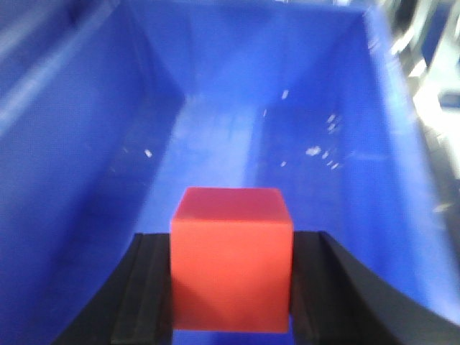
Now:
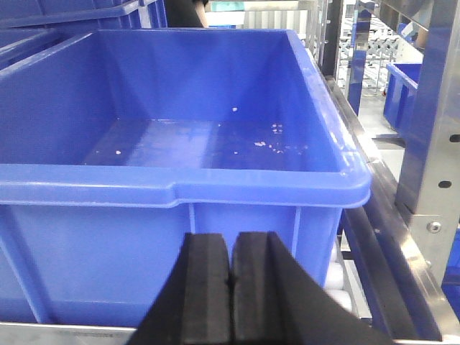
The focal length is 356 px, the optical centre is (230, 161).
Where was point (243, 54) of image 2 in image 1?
[304, 33]
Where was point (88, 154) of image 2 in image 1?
[116, 152]
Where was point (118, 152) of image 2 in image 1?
[148, 154]
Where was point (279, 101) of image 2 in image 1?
[342, 93]
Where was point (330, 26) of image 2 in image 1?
out of view
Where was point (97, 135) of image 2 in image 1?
[124, 127]
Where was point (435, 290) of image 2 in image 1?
out of view
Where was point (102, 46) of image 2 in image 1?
[127, 14]
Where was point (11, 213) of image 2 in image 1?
out of view
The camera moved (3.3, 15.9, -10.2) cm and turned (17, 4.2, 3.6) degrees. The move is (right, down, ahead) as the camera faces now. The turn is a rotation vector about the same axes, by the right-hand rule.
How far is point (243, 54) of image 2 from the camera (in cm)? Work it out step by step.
Match in image 1: (304, 33)
Lens distortion: small
Corrected for the turn = (304, 33) rotated by (-17, -4.2, -3.6) degrees = (269, 141)
Shift in y = 141 − 54 = 87 px
Pixels from centre = 141 − 161 = -20 px
Depth = (focal length × move down − pixels from centre × move ahead) / shift = (356 × 15.9 − (-20) × (-10.2)) / 87 = (5660.4 − 204) / 87 = 5456.4 / 87 = 62.7 cm
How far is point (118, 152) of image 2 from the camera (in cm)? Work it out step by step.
Match in image 1: (148, 154)
Lens distortion: small
Corrected for the turn = (148, 154) rotated by (-17, -4.2, -3.6) degrees = (119, 270)
Shift in y = 270 − 152 = 118 px
Pixels from centre = 270 − 161 = 109 px
Depth = (focal length × move down − pixels from centre × move ahead) / shift = (356 × 15.9 − 109 × (-10.2)) / 118 = (5660.4 − (-1111.8)) / 118 = 6772.2 / 118 = 57.4 cm
